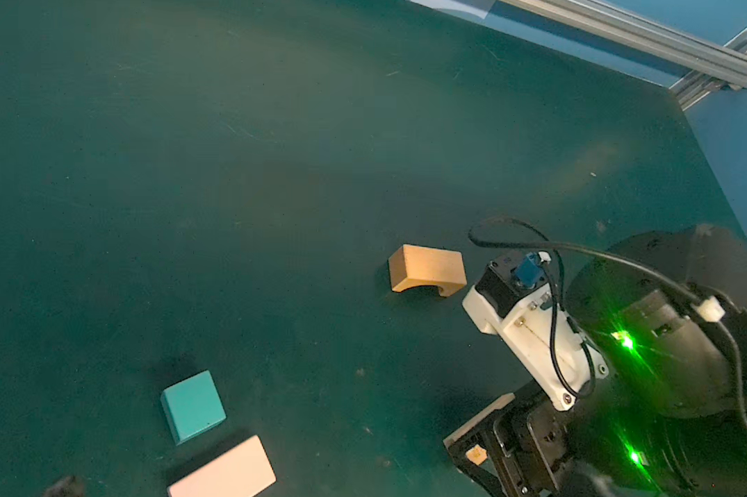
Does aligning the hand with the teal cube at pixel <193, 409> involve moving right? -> No
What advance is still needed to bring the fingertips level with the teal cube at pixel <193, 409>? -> About 14.5 cm along the axis.
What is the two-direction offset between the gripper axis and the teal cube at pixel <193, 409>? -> Move the gripper 7.4 cm left and 13.3 cm down.
